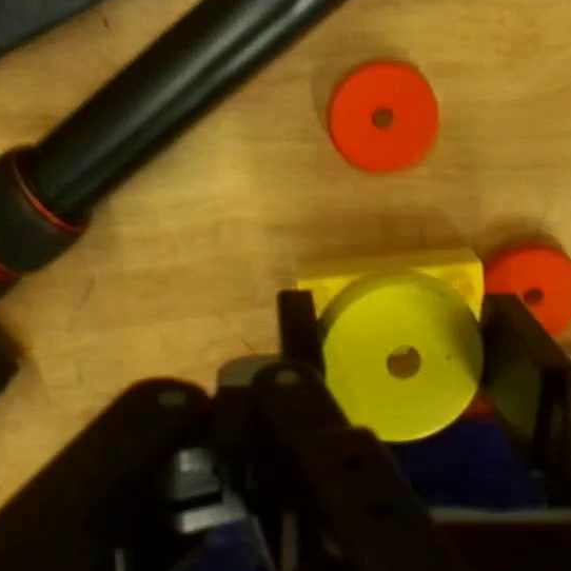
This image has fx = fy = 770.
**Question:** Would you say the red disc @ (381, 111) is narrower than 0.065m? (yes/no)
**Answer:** yes

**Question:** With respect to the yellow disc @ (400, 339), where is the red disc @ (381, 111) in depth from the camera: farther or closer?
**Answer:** farther

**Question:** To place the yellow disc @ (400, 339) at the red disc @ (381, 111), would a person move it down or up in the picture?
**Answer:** up

